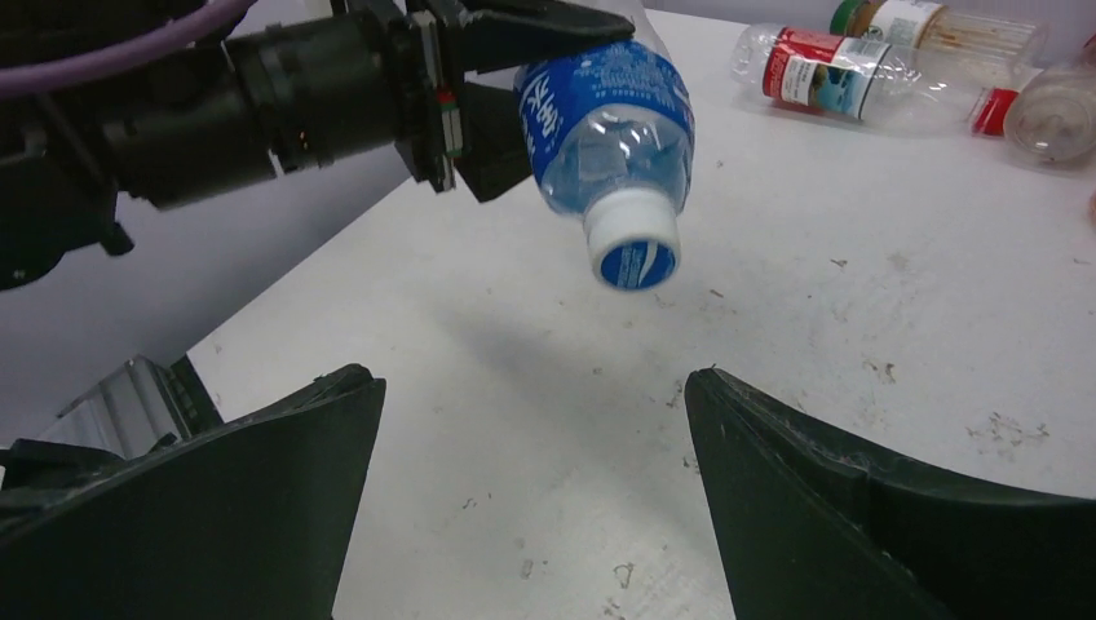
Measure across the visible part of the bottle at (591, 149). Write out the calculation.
True size ~ 6.2 cm
Opposite edges: (531, 162), (693, 128)
Size in the image = sqrt((693 - 531)**2 + (162 - 128)**2) = 166 px
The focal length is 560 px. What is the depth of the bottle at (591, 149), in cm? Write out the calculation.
Depth = focal length * true size / size in the image = 560 * 6.2 / 166 = 20.9 cm
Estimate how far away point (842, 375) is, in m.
0.361
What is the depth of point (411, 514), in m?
0.386
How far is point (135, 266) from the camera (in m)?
0.542
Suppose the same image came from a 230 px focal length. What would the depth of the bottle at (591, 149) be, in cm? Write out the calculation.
Depth = focal length * true size / size in the image = 230 * 6.2 / 166 = 8.6 cm
